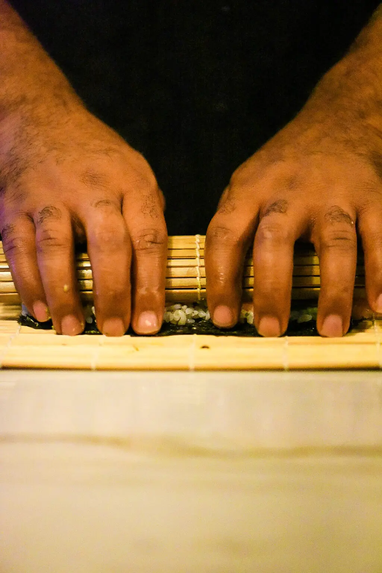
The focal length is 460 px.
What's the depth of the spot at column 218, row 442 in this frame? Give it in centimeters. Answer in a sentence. From where the picture was taken, the spot at column 218, row 442 is about 21.5 cm away.
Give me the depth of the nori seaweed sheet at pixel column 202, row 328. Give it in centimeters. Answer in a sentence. The camera sees the nori seaweed sheet at pixel column 202, row 328 at a depth of 26.2 cm.
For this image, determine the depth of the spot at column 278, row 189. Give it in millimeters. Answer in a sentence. The spot at column 278, row 189 is at a depth of 262 mm.
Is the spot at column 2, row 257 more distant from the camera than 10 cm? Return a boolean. true
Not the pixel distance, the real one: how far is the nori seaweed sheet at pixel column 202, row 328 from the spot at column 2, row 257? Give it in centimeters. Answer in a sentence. The direct distance between the nori seaweed sheet at pixel column 202, row 328 and the spot at column 2, row 257 works out to 12.8 cm.
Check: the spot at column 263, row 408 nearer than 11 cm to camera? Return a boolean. false
